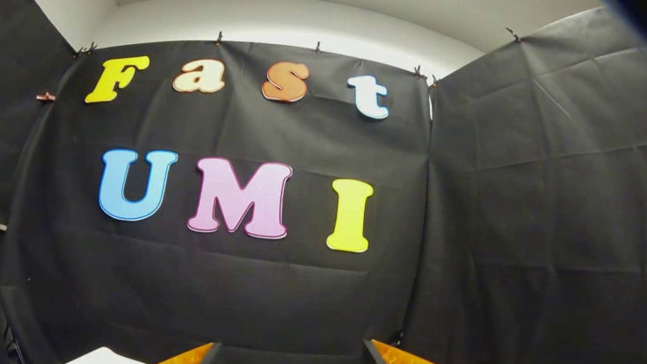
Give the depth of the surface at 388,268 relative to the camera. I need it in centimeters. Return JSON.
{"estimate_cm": 105.8}
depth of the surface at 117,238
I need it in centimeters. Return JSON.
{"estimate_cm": 86.4}
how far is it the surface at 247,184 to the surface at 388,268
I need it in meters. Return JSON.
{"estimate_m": 0.671}
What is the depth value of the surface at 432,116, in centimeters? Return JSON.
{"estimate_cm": 125.4}
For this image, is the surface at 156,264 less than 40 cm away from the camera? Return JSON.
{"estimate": false}
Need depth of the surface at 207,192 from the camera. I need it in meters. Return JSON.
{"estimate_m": 1.007}
